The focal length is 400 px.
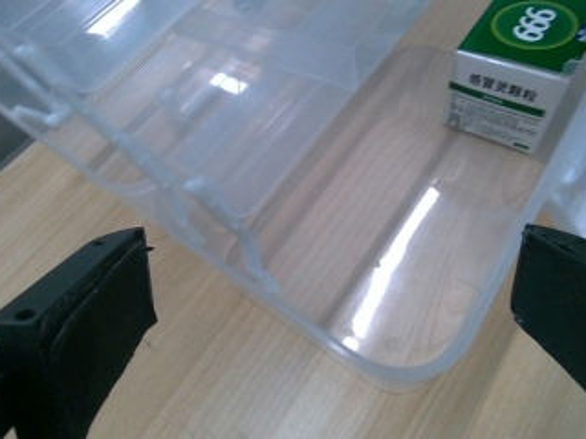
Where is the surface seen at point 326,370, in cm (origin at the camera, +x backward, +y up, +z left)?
(-26.3, -10.0, -2.2)

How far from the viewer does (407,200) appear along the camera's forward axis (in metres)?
0.315

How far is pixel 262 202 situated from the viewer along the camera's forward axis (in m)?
0.343

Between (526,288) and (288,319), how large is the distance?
212 millimetres

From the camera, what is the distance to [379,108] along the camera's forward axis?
0.369 metres

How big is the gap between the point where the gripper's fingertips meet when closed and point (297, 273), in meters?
0.192

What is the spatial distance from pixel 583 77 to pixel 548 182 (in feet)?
0.286

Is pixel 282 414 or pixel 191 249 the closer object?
pixel 282 414

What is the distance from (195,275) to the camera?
0.320 metres

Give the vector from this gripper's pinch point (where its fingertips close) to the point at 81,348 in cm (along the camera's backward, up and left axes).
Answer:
(4.8, -1.4, 4.4)

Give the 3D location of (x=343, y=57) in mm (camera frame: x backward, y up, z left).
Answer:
(-410, 167, -52)

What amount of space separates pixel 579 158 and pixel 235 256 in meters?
0.234

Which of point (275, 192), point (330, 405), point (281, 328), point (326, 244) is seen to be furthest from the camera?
point (275, 192)

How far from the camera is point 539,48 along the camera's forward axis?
0.861ft

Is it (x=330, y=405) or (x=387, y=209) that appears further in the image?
(x=387, y=209)

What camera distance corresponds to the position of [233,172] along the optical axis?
367mm

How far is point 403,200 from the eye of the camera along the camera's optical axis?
316mm

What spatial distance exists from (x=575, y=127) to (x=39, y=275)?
0.411 m

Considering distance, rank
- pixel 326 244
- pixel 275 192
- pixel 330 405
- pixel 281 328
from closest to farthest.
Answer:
pixel 330 405, pixel 281 328, pixel 326 244, pixel 275 192

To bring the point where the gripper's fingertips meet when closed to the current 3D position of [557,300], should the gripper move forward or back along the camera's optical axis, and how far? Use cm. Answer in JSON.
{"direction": "back", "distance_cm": 3.3}

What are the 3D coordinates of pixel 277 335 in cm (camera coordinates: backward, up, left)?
(-28.1, -8.2, 1.1)

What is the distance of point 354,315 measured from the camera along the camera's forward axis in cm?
27.8

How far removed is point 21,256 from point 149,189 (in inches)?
5.27

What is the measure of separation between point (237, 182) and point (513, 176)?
227 mm

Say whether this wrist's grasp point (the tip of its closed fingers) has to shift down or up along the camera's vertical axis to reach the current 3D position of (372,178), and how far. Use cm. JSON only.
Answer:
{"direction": "up", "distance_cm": 4.2}

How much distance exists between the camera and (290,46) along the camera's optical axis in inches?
17.00

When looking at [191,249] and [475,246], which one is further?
[191,249]
